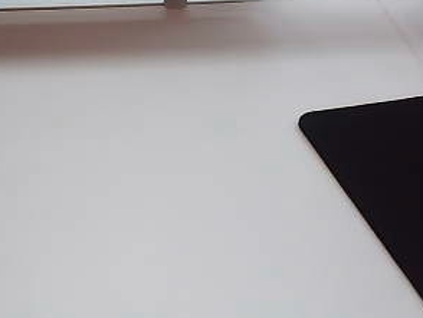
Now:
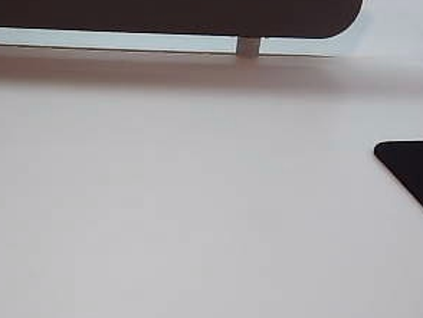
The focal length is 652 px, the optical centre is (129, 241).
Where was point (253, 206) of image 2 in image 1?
[184, 203]
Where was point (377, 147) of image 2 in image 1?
[302, 118]
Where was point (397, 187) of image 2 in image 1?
[320, 166]
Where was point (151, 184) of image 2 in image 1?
[84, 185]
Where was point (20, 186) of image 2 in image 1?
out of view
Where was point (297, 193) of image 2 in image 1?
[225, 182]
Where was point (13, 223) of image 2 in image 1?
out of view
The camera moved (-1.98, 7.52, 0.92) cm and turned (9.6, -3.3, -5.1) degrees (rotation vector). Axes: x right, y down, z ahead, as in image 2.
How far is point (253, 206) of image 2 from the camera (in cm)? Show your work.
Same point in image 1: (184, 203)
Lens distortion: small
Corrected for the turn = (184, 203) rotated by (-9.6, 3.3, 5.1) degrees = (221, 319)
Disparity in y = 319 - 206 = 113 px
Pixels from centre = 319 - 241 = 78 px
Depth = (focal length · move down - pixels from centre · move ahead) / disparity = (652 · 7.52 - 78 · 0.92) / 113 = (4903.04 - 71.76) / 113 = 4831.28 / 113 = 42.8 cm
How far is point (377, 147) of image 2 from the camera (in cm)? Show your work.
Same point in image 1: (302, 118)
Lens distortion: small
Corrected for the turn = (302, 118) rotated by (-9.6, 3.3, 5.1) degrees = (345, 245)
Disparity in y = 245 - 147 = 98 px
Pixels from centre = 245 - 241 = 4 px
Depth = (focal length · move down - pixels from centre · move ahead) / disparity = (652 · 7.52 - 4 · 0.92) / 98 = (4903.04 - 3.68) / 98 = 4899.36 / 98 = 50.0 cm
